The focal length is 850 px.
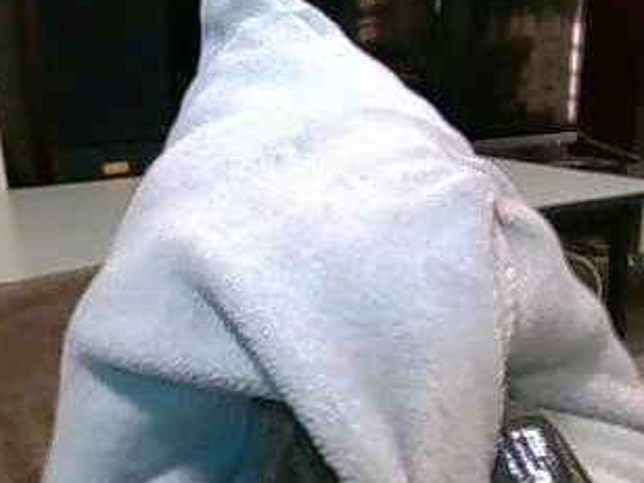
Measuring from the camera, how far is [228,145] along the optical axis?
0.124 m

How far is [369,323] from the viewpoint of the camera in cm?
7.5

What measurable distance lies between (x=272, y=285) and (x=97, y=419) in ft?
0.121

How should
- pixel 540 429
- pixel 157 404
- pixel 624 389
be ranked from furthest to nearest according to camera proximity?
pixel 624 389 → pixel 157 404 → pixel 540 429

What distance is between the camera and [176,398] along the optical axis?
9.3 cm

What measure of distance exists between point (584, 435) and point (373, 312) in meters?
0.058

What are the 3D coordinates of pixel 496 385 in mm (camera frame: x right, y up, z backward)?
(16, -13, -76)

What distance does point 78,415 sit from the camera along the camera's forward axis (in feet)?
0.354

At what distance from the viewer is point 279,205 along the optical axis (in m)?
0.095

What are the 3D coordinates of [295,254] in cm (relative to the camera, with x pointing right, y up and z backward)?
(-0.3, -0.1, -8.5)

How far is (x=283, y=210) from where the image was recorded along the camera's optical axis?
9.4cm

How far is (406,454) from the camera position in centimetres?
6.7

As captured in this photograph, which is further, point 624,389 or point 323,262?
point 624,389

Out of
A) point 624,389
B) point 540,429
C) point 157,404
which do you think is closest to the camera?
point 540,429

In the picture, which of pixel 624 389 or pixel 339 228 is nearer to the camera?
pixel 339 228

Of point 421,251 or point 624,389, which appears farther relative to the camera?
point 624,389

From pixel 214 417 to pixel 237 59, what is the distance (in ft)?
0.329

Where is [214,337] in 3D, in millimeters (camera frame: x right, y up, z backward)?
(-11, -10, -86)

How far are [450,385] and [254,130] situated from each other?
66 mm

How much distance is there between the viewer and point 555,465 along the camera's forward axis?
6.8 centimetres

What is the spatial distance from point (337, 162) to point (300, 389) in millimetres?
41

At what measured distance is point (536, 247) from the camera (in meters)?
0.111
